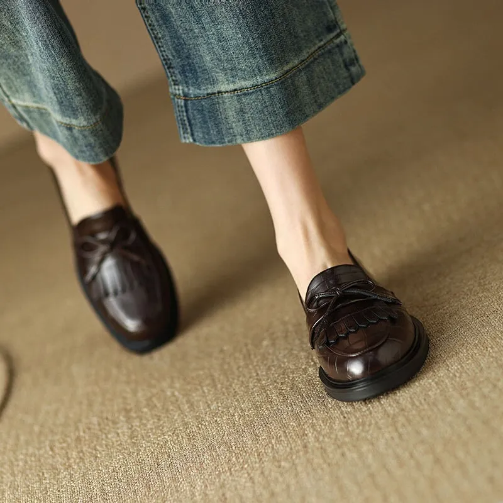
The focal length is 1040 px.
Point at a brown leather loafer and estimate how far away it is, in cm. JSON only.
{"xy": [126, 279], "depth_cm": 108.3}
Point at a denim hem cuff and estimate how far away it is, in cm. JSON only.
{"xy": [271, 100], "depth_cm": 89.4}
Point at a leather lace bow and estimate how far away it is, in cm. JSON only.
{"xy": [342, 293], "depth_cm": 88.5}
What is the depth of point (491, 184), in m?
1.10
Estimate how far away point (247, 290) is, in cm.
112.5
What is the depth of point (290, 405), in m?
0.89
